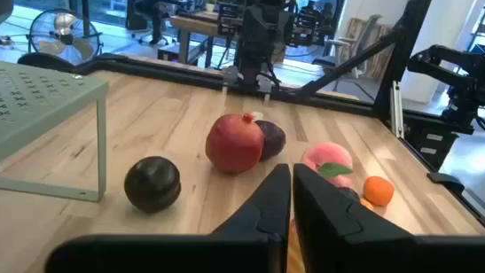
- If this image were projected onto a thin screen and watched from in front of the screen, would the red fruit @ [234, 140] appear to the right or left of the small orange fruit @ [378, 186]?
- Left
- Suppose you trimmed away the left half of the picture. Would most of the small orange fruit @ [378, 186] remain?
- Yes
